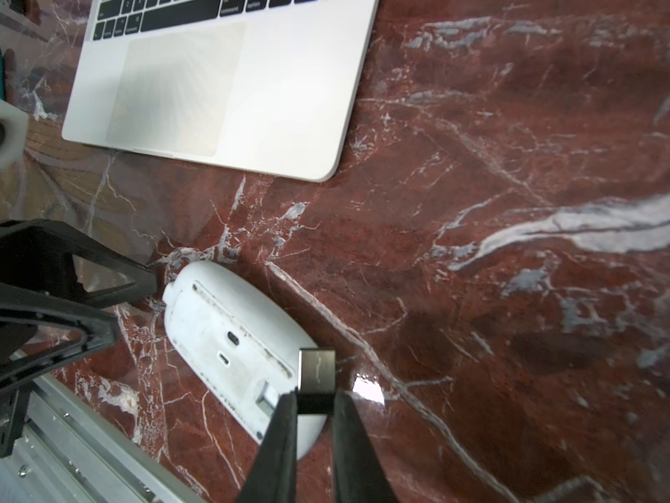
Q1. Which is more close to camera, the small black-and-metal wireless mouse receiver near (315, 374) or the point at (468, 420)?
A1. The small black-and-metal wireless mouse receiver near (315, 374)

Q2. Can you tell how far the point at (212, 437) is from the camera? (Unit: cm)
A2. Approx. 16.9 cm

Q3. Depth check: which is nearer the camera, the point at (423, 142) or the point at (85, 369)?
A3. The point at (423, 142)

Q4. I need to know: is the point at (38, 470) nearer the camera than the point at (423, 308) is?
A4. No

Q5. Give me the range from the camera to the point at (597, 46). (Unit: cm)
A5. Approx. 11.4 cm

Q6. How far apart, point to point, are the point at (212, 437) and the small black-and-metal wireless mouse receiver near (315, 374)? (Unit: cm)
A6. Approx. 12.4 cm

Q7. The point at (38, 470) and the point at (85, 369): distance? (Unit: cm)
A7. Approx. 9.9 cm

